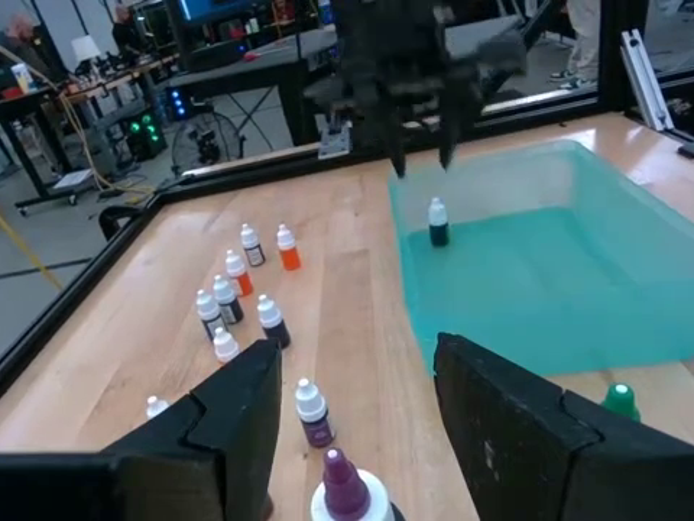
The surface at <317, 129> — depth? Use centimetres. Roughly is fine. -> ~114cm
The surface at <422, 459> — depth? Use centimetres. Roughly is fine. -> ~28cm
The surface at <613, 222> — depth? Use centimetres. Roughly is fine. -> ~40cm
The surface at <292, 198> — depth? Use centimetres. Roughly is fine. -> ~68cm
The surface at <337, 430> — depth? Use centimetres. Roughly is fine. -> ~31cm
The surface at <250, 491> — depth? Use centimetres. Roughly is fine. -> ~7cm
